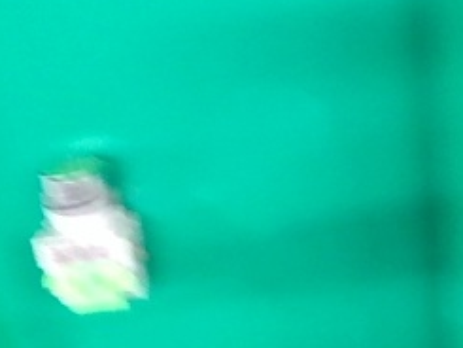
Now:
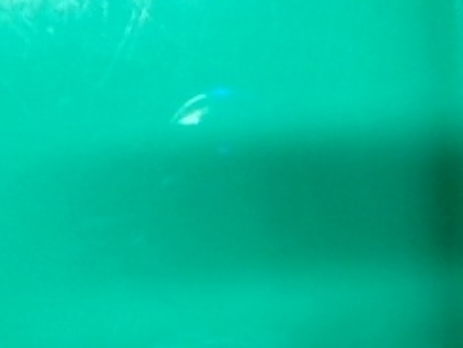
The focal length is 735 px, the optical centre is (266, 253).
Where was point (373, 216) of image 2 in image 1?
[381, 31]
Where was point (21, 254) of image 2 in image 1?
[195, 60]
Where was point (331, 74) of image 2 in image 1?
out of view
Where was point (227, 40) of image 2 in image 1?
out of view
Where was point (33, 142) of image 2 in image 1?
out of view
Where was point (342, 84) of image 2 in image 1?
out of view
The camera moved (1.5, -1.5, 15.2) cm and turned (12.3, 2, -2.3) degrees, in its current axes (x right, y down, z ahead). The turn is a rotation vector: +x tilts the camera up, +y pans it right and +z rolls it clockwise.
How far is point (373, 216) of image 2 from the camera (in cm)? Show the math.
Same point in image 1: (381, 31)
Lens distortion: small
Corrected for the turn = (381, 31) rotated by (-12.3, -2, 2.3) degrees = (356, 200)
Parallax in x = 356 − 373 = -17 px
Pixels from centre = 356 − 266 = 90 px
Depth = (focal length × move right − pixels from centre × move ahead) ÷ parallax = (735 × 1.5 − 90 × 15.2) ÷ (-17) = (1102.5 − 1368) ÷ (-17) = -265.5 ÷ (-17) = 15.6 cm
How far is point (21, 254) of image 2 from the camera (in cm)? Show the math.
Same point in image 1: (195, 60)
Lens distortion: small
Corrected for the turn = (195, 60) rotated by (-12.3, -2, 2.3) degrees = (176, 219)
Parallax in x = 176 − 21 = 155 px
Pixels from centre = 176 − 266 = -90 px
Depth = (focal length × move right − pixels from centre × move ahead) ÷ parallax = (735 × 1.5 − (-90) × 15.2) ÷ 155 = (1102.5 − (-1368)) ÷ 155 = 2470.5 ÷ 155 = 15.9 cm
